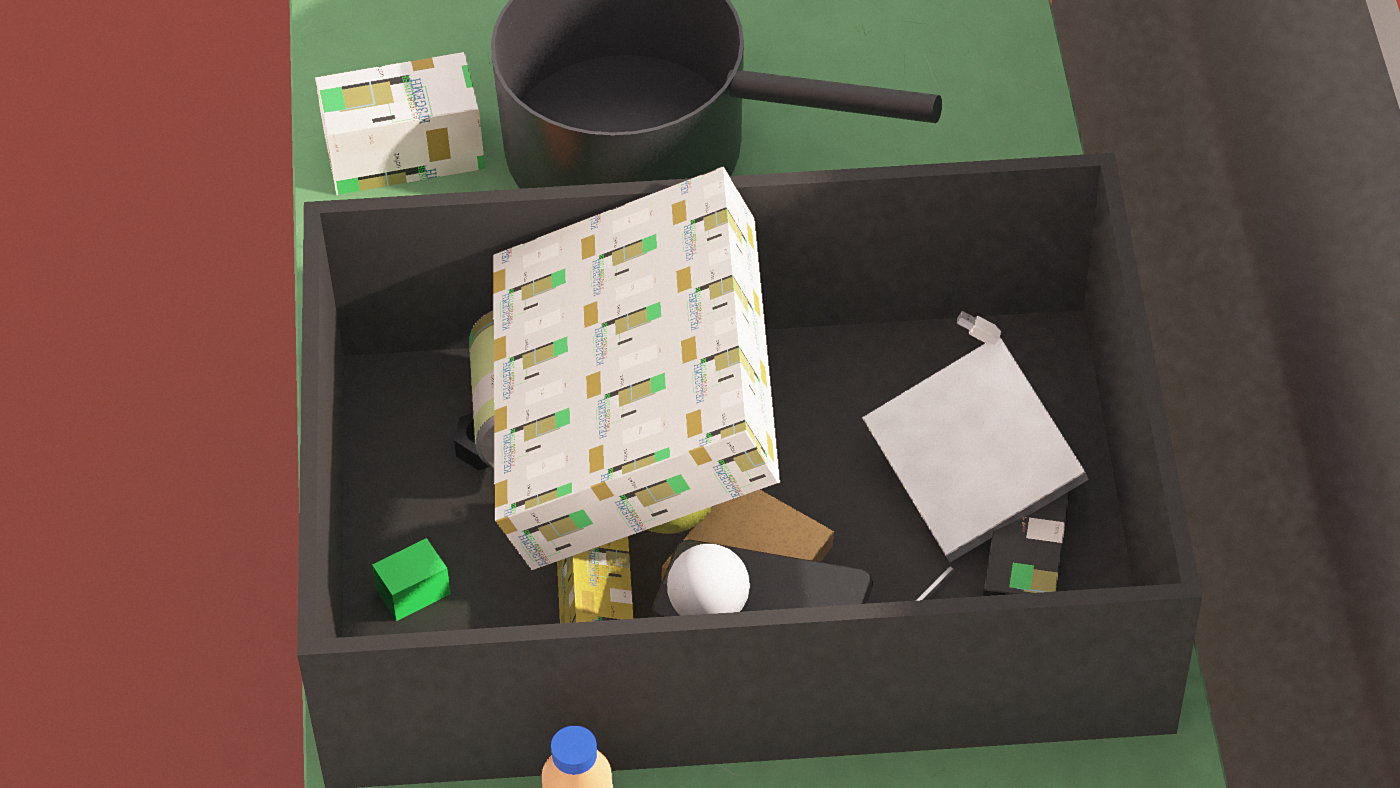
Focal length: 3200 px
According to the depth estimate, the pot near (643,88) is 2.65 m from the camera.
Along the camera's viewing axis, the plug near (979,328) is 2.36 m out.
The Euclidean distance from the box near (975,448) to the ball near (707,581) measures 0.27 m.
